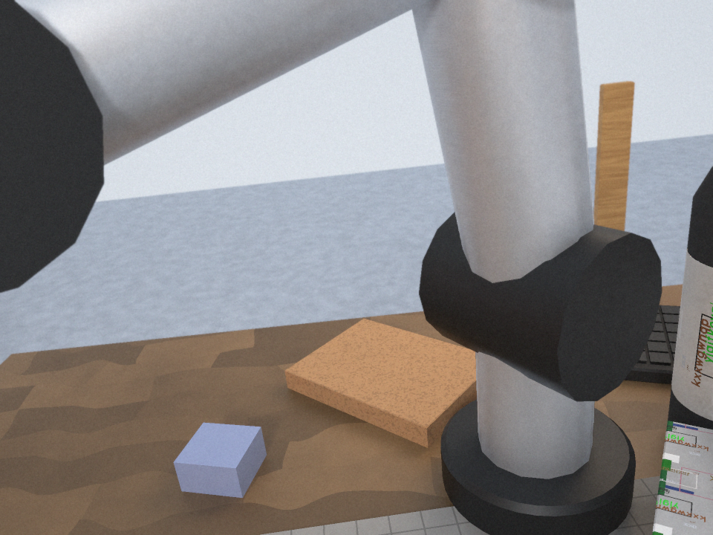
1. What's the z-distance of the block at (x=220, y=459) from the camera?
442 mm
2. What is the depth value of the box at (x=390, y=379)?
529 mm
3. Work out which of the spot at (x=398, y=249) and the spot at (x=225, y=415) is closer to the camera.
the spot at (x=225, y=415)
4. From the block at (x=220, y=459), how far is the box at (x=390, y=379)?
164 mm
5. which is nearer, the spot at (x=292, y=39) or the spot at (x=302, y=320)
the spot at (x=292, y=39)
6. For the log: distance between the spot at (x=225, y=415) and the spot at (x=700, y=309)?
393 mm
